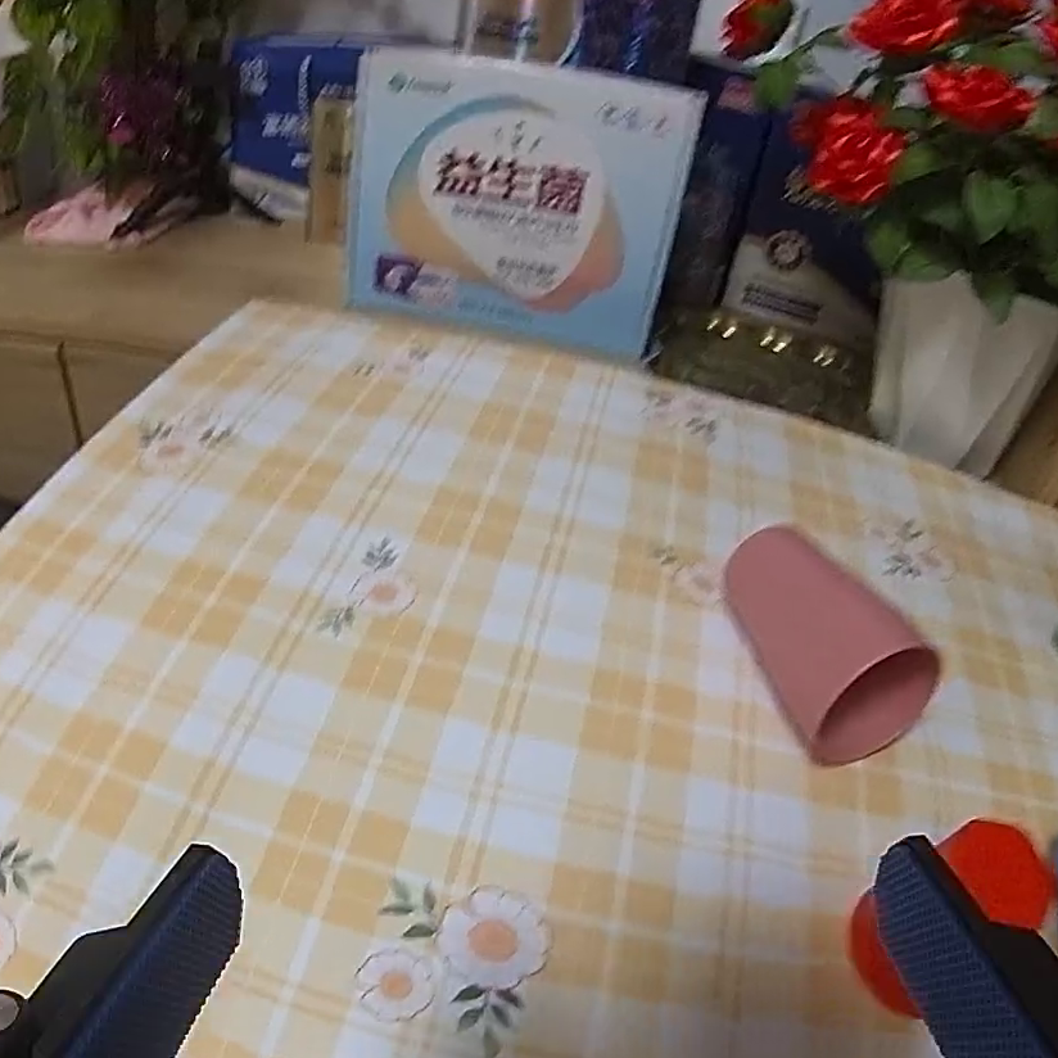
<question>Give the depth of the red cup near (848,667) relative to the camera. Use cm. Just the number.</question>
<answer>30.5</answer>
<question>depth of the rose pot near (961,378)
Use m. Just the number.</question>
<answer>0.532</answer>
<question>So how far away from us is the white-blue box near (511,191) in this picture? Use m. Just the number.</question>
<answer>0.570</answer>
